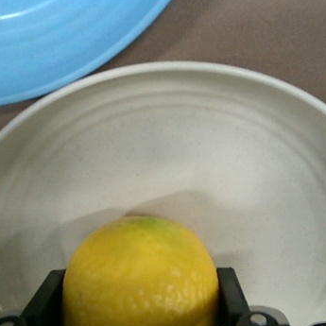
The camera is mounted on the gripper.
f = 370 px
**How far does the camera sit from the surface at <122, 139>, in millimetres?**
162

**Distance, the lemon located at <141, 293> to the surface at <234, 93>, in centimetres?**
8.5

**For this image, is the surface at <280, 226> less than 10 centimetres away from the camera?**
no

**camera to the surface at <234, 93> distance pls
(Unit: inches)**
5.9

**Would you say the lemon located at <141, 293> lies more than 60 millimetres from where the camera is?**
yes

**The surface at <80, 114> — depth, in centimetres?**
15.5

